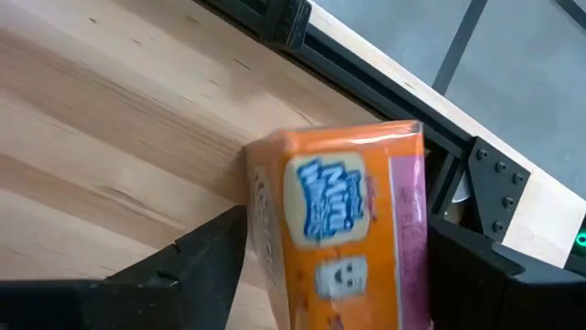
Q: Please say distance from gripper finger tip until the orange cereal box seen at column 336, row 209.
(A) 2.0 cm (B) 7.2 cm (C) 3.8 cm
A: (C) 3.8 cm
